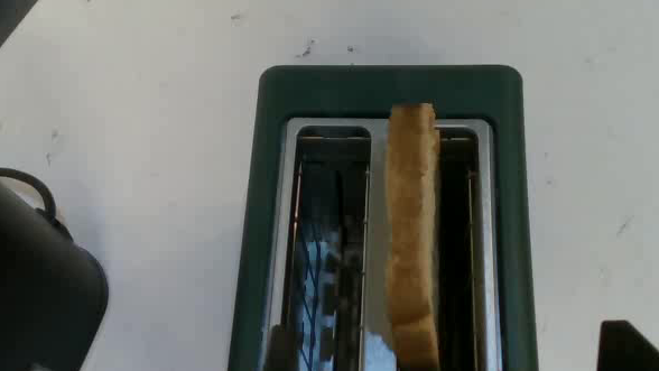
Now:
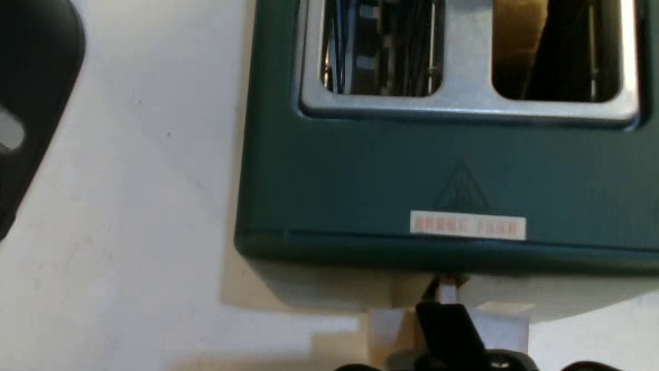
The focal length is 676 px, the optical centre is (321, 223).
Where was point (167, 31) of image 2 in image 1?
[175, 284]
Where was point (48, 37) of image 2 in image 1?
[79, 301]
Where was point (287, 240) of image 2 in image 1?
out of view
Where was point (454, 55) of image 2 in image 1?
out of view
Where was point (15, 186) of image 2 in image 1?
out of view
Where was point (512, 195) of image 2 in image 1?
out of view
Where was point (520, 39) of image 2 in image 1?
[422, 361]
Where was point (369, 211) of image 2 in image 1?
out of view
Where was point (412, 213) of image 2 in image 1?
out of view
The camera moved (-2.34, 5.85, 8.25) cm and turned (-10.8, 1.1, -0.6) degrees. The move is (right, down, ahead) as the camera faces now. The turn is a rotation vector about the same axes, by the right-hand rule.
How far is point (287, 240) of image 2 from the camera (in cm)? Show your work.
In image 1: out of view, so can't triangulate
Depth ~ 18.3 cm
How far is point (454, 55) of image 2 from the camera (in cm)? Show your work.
In image 1: out of view, so can't triangulate
Depth ~ 19.0 cm
